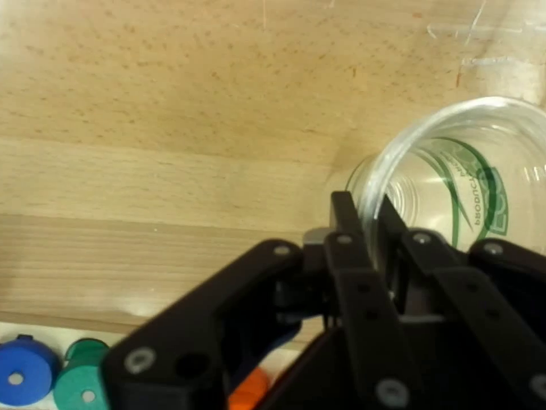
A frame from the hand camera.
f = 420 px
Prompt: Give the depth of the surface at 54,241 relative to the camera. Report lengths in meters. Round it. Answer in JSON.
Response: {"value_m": 0.25}

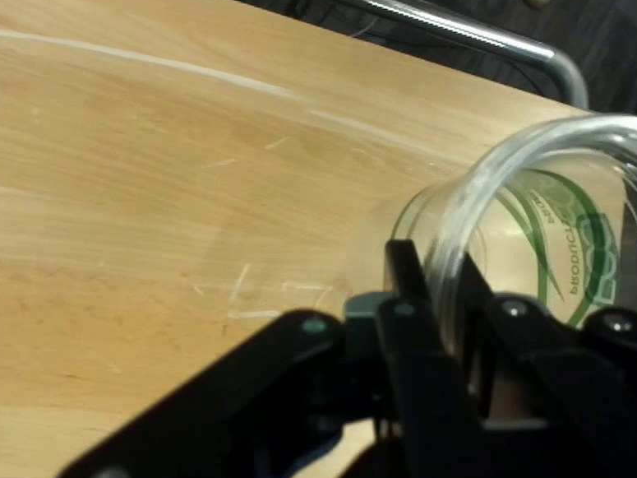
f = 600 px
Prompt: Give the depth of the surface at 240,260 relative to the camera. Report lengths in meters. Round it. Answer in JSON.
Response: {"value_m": 0.42}

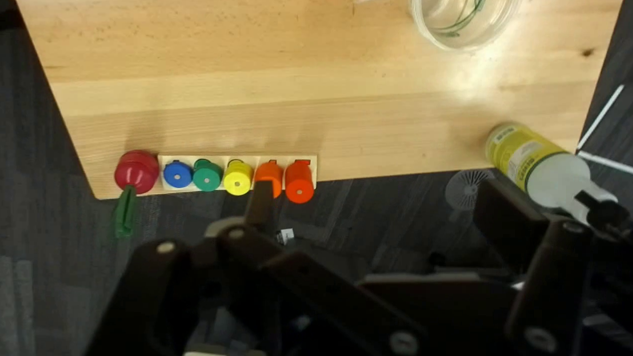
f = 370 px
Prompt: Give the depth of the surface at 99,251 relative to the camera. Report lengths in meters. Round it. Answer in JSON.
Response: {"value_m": 1.69}

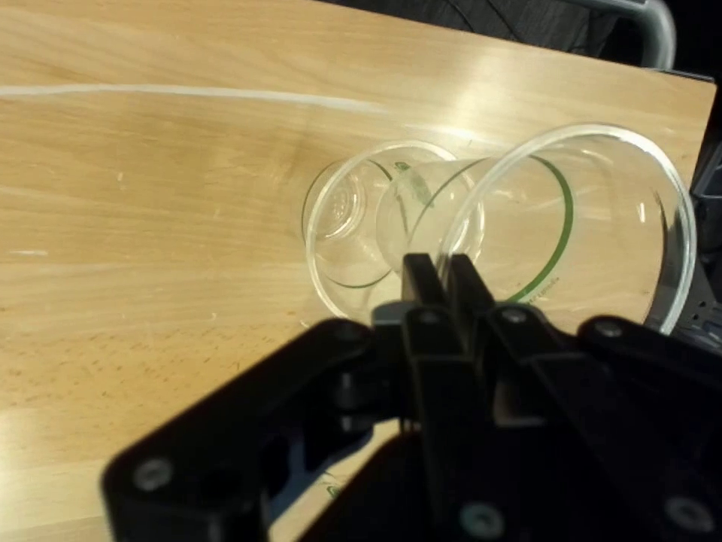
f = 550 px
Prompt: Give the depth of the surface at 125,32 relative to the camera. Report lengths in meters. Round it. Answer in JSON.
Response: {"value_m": 0.29}

